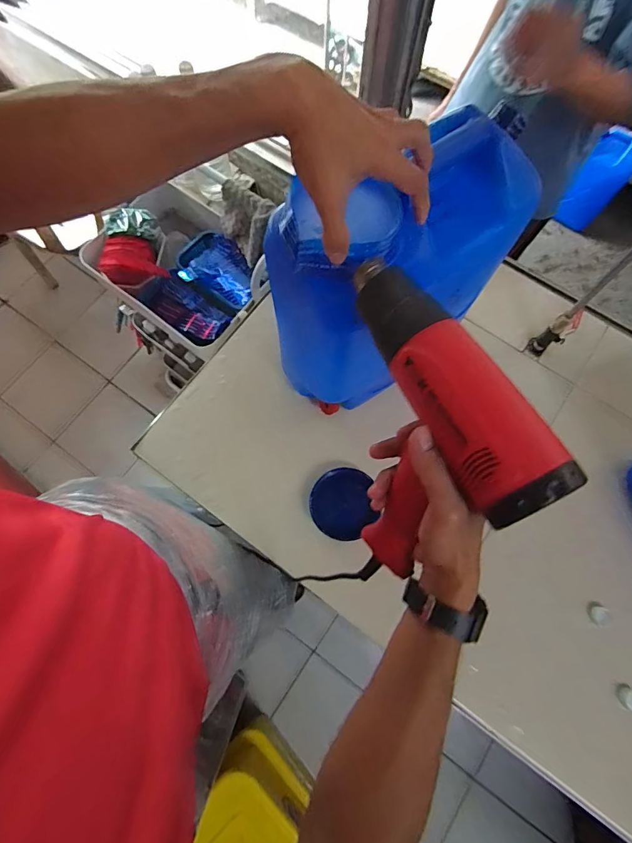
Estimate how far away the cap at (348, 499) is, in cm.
69.8
